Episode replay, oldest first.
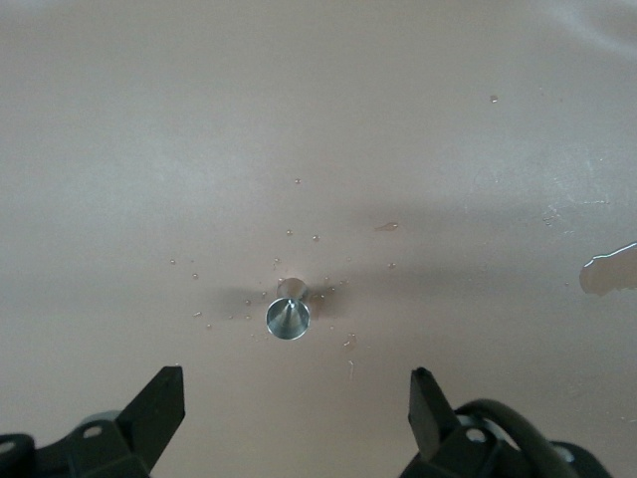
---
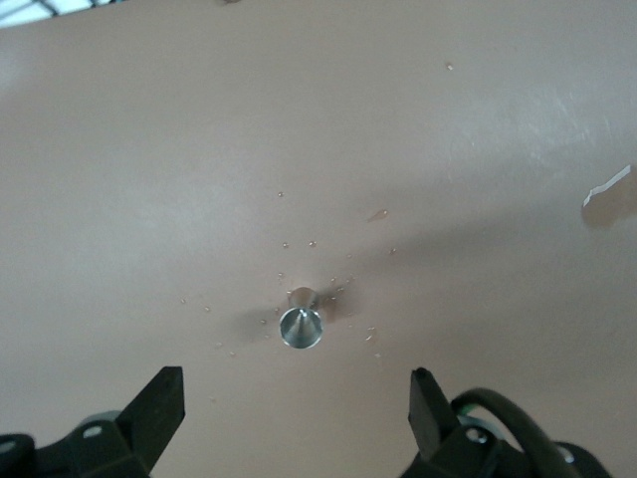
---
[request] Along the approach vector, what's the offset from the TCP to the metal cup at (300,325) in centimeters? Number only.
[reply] 27.1
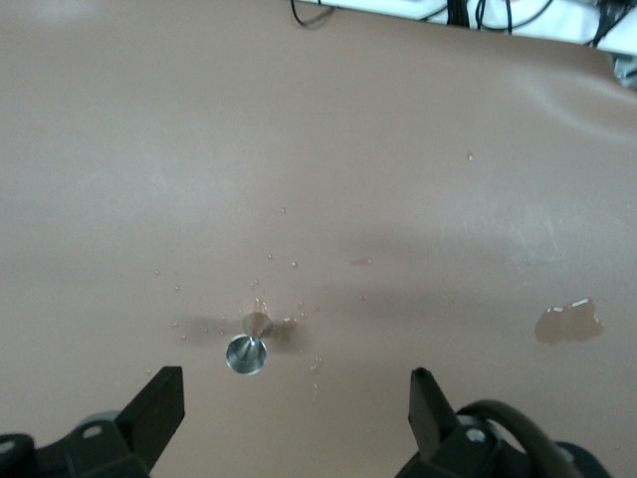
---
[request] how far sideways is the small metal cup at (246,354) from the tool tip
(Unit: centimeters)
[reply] left: 7.9
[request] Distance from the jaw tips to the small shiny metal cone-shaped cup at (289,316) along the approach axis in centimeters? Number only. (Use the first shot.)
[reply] 26.7
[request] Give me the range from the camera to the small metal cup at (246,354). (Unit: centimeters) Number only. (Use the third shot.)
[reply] 45.5
